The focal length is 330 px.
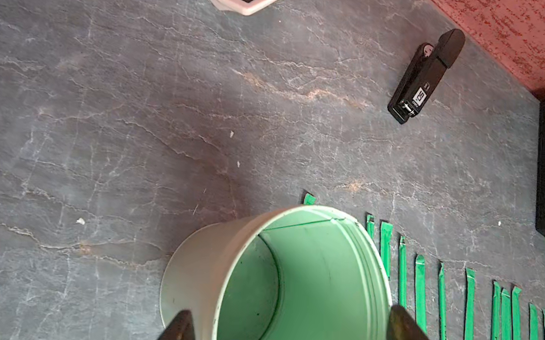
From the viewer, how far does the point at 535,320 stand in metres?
0.484

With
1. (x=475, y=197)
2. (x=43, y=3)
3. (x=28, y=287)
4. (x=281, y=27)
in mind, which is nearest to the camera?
(x=28, y=287)

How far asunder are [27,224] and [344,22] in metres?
0.394

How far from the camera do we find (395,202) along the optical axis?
1.350ft

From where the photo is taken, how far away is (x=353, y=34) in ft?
1.420

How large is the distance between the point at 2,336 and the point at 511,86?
0.753 metres

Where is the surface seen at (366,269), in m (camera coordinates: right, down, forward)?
(0.056, 0.054, 0.200)

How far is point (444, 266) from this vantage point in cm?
42.7

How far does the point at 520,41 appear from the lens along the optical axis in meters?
0.556

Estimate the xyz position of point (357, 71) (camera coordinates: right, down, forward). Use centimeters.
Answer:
(11.3, -12.3, 42.4)

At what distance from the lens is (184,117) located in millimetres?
318

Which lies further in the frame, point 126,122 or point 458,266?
point 458,266

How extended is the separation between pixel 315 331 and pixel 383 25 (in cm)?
39.4

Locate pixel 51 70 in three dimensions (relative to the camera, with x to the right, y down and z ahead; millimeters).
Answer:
(-181, -78, 278)

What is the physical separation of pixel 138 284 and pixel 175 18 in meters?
0.234

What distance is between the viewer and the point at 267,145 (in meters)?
0.350

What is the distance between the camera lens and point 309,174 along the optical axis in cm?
36.6

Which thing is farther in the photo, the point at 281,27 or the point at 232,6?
the point at 281,27

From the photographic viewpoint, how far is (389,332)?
95 mm

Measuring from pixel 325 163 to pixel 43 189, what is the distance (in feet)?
0.855

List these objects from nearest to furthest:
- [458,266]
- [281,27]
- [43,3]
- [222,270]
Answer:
[222,270] → [43,3] → [281,27] → [458,266]

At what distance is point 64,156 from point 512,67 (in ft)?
2.422
